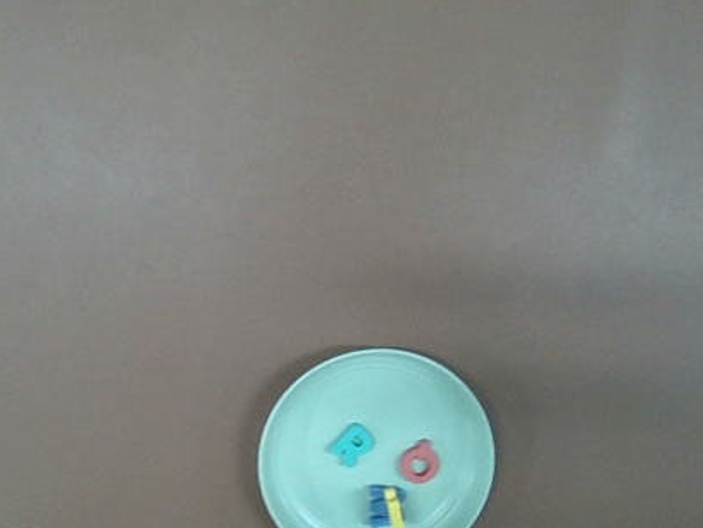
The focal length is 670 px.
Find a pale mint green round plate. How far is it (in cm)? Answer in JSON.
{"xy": [398, 394], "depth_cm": 57.5}
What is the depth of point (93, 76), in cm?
53.5
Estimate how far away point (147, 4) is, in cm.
52.7
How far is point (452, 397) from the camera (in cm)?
56.8
